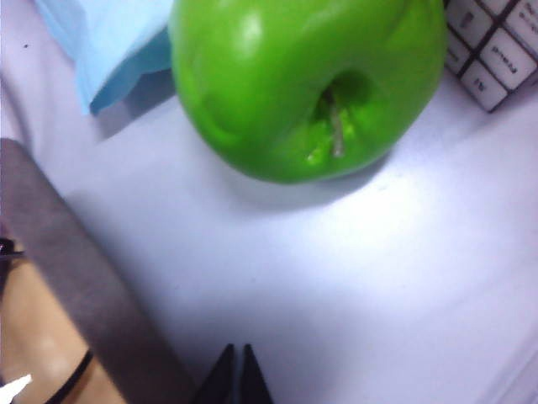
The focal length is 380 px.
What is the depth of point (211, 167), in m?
0.158
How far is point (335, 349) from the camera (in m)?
0.139
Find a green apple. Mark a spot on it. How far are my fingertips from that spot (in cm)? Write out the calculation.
Where the fingertips would meet: pixel (238, 349), depth ≈ 9.6 cm
Green apple: pixel (311, 85), depth ≈ 9.1 cm
Forward = object depth - fingertip depth = 9.1 - 9.6 = -0.5 cm
Right of the fingertips ≈ 1.8 cm
Down from the fingertips ≈ -6.4 cm
Distance = sqrt(forward^2 + right^2 + down^2) = sqrt((-0.5)^2 + 1.8^2 + (-6.4)^2) = 6.7 cm
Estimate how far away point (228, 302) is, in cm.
14.7
